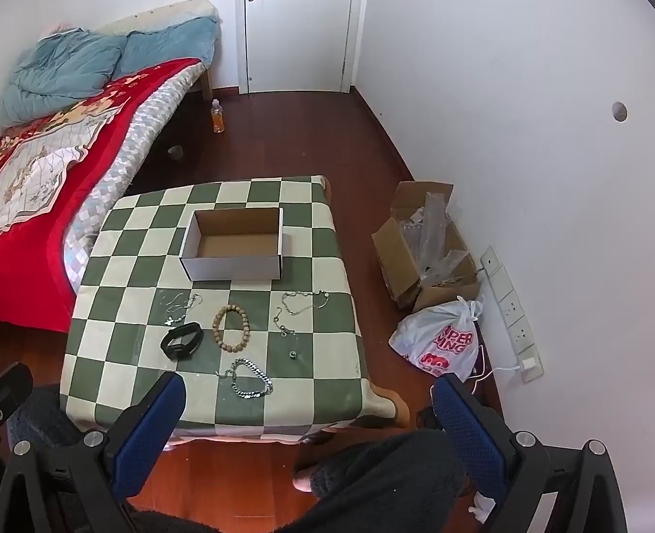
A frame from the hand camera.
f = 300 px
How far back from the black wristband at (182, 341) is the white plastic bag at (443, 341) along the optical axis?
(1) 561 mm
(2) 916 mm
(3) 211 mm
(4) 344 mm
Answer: (4)
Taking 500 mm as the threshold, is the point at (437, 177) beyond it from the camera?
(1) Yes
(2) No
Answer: (1)
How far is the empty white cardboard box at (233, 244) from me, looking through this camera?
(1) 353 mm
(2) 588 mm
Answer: (2)
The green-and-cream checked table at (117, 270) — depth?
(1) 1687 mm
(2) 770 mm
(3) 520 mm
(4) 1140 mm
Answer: (3)
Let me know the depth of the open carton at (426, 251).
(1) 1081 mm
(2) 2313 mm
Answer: (1)
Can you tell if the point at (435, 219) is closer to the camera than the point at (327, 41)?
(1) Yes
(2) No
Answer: (1)
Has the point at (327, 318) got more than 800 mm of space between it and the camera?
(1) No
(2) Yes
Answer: (1)
